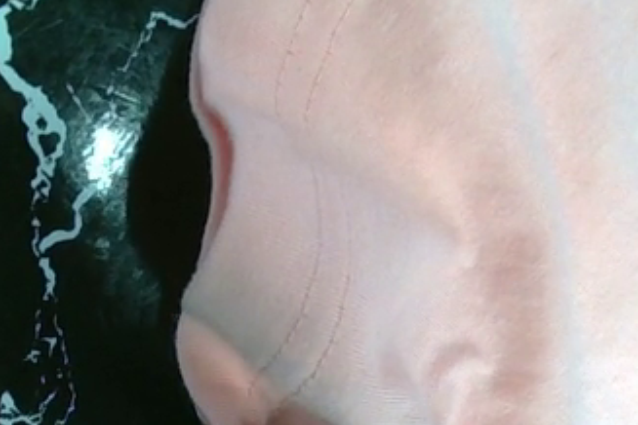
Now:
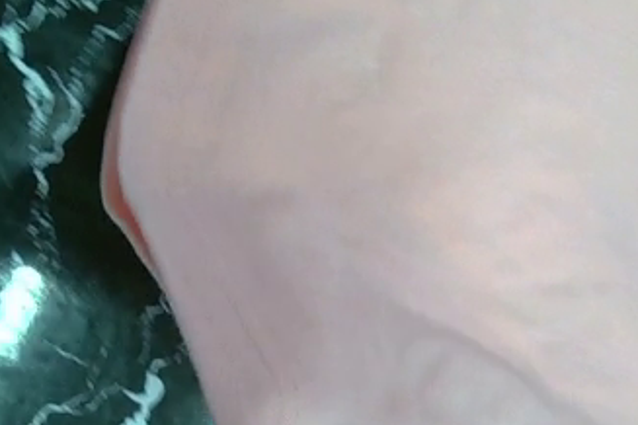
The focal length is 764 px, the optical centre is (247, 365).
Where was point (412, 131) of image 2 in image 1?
[625, 184]
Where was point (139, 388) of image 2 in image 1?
out of view
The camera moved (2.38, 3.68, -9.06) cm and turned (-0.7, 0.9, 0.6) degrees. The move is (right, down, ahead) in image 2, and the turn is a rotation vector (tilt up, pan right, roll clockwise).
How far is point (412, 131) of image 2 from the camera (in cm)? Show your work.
In image 1: (625, 184)
Lens distortion: small
Without the rotation = (625, 184) rotated by (0.7, -0.9, -0.6) degrees = (609, 172)
Parallax in x = 609 - 412 = 197 px
Pixels from centre = 609 - 247 = 362 px
Depth = (focal length × move right - pixels from centre × move ahead) / parallax = (764 × 2.38 - 362 × (-9.06)) / 197 = (1818.32 - (-3279.72)) / 197 = 5098.04 / 197 = 25.9 cm
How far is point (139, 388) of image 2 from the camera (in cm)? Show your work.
In image 1: out of view, so can't triangulate
Estimated depth ≈ 25.5 cm
